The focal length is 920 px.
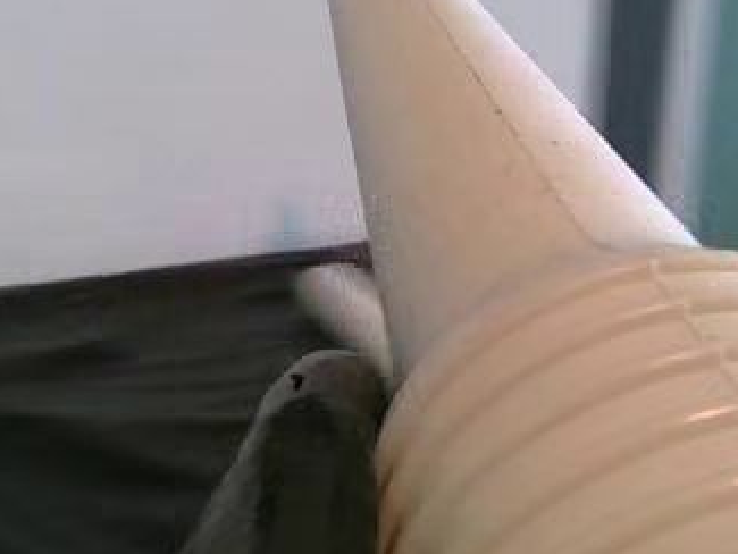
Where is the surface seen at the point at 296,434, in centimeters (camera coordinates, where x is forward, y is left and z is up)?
(6.8, 0.5, -1.2)

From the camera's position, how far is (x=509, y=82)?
0.102 m

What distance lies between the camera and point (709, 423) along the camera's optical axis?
6.0 centimetres

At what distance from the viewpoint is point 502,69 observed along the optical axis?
105 millimetres

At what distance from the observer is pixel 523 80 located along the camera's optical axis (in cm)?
10.4

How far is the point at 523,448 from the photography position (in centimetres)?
6.1

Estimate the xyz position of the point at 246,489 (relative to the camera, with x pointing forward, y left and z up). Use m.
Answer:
(0.067, 0.009, -0.015)

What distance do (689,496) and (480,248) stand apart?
2.8 centimetres

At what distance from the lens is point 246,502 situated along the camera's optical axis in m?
0.065

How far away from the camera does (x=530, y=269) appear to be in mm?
72

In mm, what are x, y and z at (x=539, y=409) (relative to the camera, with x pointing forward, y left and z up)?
(62, -11, -9)

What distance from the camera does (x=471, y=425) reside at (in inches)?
2.52

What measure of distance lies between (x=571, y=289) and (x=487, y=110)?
0.035 meters

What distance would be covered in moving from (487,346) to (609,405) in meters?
0.010

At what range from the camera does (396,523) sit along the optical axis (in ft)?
0.212
